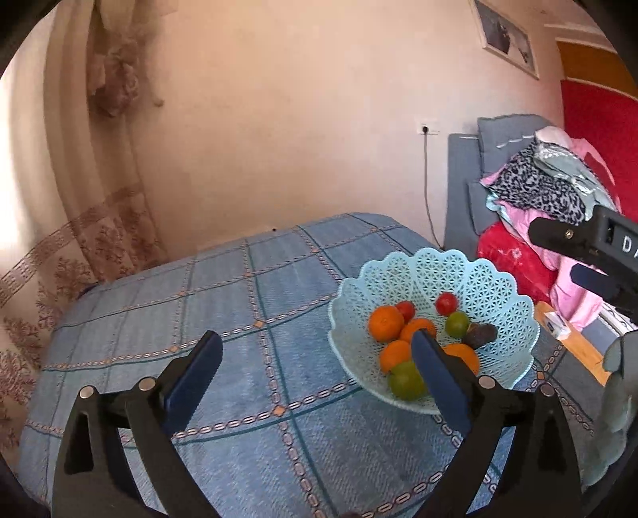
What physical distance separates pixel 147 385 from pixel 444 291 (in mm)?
312

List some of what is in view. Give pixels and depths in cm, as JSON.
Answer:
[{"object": "light blue lattice basket", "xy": [499, 295], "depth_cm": 22.5}, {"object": "blue checked cloth", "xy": [239, 319], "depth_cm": 31.8}]

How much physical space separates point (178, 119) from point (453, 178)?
61.12 inches

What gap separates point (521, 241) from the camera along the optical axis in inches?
38.17

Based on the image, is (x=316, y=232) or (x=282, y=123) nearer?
(x=316, y=232)

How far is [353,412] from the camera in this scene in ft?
0.63

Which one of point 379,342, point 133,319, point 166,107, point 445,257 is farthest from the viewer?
point 166,107

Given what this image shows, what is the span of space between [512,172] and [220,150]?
1574 millimetres

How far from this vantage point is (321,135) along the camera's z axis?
105.2 centimetres

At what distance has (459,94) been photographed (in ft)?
3.57

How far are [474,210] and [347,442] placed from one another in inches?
57.96

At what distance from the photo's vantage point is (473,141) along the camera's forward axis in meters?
1.15

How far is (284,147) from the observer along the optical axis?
40.72 inches

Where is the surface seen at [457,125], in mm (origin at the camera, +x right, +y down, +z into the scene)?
(897, -880, 1192)

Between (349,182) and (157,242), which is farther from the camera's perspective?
(349,182)

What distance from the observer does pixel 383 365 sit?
0.20m

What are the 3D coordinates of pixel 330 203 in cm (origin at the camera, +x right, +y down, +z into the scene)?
(7.3, -30.9, 122.9)

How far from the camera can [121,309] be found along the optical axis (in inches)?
13.66
